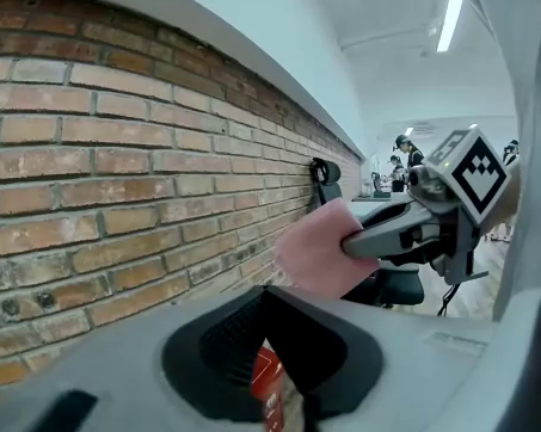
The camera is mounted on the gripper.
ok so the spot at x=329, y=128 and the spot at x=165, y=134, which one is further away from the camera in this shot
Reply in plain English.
The farther one is the spot at x=329, y=128.
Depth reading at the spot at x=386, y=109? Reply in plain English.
Approximately 2.886 m.
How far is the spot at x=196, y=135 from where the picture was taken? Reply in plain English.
About 0.427 m from the camera.
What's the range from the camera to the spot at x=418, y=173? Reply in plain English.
Close to 0.180 m.
